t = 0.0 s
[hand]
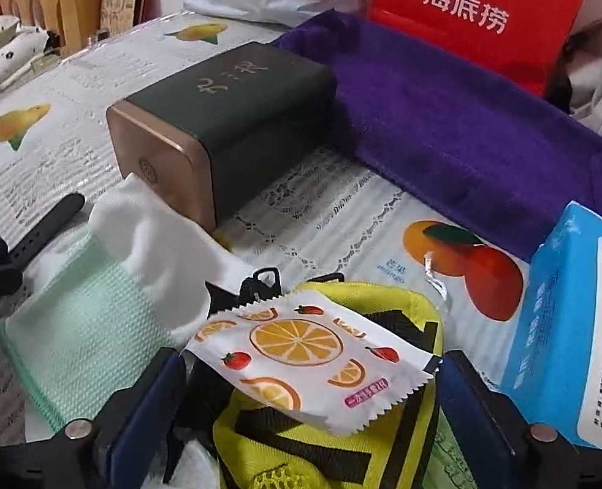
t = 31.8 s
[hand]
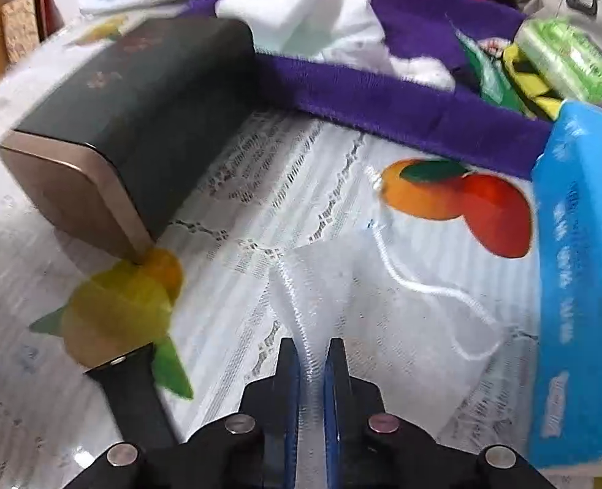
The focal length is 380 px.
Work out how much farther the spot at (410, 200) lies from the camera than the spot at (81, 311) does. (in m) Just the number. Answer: 0.029
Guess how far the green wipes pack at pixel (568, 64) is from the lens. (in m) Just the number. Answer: 0.179
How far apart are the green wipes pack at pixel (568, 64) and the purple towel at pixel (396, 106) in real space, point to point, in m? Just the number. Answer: 0.132
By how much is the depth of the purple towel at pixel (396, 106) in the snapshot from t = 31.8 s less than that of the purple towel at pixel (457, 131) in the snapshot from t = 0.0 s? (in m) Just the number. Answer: 0.119
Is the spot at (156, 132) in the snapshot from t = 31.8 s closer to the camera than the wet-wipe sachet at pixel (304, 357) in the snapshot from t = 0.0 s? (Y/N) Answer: N
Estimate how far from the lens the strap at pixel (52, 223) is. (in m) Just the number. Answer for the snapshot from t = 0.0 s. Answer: 0.193
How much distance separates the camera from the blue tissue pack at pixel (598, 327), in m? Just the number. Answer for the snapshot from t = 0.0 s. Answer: 0.121
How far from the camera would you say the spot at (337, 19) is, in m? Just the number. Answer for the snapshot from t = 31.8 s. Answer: 0.241
